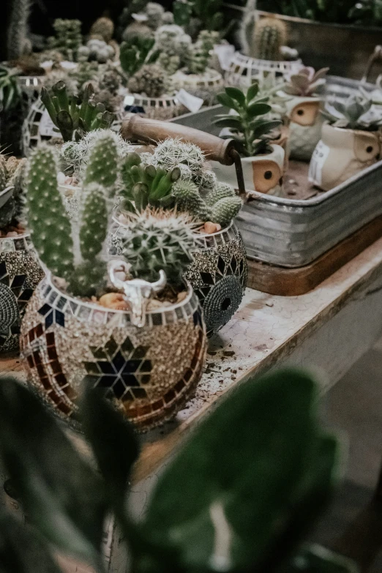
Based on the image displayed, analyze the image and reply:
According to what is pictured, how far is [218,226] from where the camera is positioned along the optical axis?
85 centimetres

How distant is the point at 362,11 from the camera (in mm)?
2309

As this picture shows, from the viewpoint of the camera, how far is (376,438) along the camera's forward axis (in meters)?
1.92

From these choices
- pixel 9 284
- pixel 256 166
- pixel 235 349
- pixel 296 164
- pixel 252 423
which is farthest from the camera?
pixel 296 164

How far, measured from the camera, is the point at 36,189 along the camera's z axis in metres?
0.61

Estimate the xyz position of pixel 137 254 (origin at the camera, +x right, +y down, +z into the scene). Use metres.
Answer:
(-0.05, -0.03, 0.65)

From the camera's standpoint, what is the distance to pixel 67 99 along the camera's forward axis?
996 mm

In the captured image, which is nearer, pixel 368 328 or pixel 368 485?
pixel 368 328

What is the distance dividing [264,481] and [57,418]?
501 millimetres

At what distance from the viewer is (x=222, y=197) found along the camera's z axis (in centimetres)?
88

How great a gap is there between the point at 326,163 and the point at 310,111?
0.29 meters

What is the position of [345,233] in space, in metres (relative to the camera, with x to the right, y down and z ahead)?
(0.30, -0.10, 1.26)

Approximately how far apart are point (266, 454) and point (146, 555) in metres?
0.07

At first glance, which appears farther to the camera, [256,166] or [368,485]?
[368,485]

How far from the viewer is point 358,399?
2107 millimetres

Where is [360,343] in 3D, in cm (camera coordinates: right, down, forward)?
(36, 12, 136)

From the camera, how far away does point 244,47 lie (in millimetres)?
2182

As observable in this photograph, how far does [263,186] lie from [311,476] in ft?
3.25

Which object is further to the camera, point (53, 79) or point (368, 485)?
point (368, 485)

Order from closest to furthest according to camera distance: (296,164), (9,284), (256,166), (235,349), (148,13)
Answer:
(9,284) → (235,349) → (256,166) → (296,164) → (148,13)

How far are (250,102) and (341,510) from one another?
1037 millimetres

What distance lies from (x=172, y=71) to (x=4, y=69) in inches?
20.4

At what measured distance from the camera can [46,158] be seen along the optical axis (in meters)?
0.60
